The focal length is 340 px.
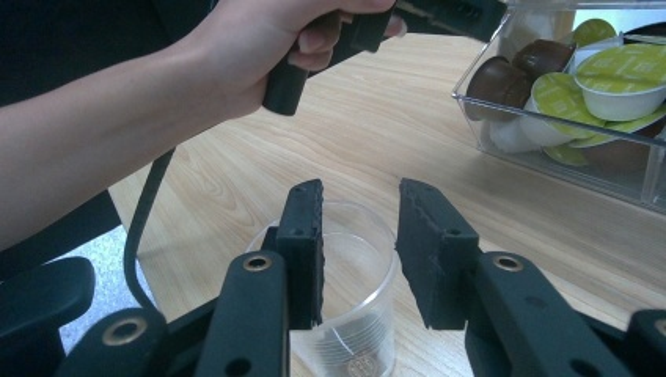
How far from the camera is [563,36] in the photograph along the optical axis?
0.28m

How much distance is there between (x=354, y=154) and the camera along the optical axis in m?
0.38

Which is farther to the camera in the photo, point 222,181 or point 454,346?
point 222,181

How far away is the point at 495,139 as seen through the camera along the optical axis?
11.47 inches

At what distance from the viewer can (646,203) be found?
234 mm

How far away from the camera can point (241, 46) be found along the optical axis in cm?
18.0

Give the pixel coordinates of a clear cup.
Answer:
(358, 313)

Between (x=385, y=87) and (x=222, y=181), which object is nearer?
(x=222, y=181)

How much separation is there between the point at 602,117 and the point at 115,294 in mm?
1302

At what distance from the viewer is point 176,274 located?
0.29 metres

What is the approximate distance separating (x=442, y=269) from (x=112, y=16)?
1242 mm

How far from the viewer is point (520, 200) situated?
270 millimetres

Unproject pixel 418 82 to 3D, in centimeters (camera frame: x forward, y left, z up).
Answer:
(48.8, -12.3, 15.1)

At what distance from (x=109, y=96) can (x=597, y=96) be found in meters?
0.29

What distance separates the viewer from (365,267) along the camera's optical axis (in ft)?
0.83

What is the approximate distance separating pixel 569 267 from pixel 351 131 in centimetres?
27.0

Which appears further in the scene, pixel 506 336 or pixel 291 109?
pixel 291 109

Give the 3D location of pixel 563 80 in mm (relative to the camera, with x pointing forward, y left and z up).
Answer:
(241, -164, 76)
